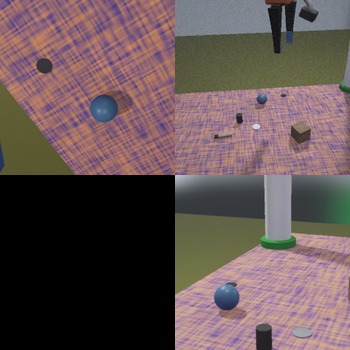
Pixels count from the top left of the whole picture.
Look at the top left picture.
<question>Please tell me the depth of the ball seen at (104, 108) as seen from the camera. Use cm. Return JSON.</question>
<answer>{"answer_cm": 31.3}</answer>
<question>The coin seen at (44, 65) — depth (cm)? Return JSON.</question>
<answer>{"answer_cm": 33.9}</answer>
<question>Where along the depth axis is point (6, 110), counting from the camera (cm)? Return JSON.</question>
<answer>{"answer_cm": 130.2}</answer>
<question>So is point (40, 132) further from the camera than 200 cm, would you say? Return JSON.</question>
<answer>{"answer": false}</answer>
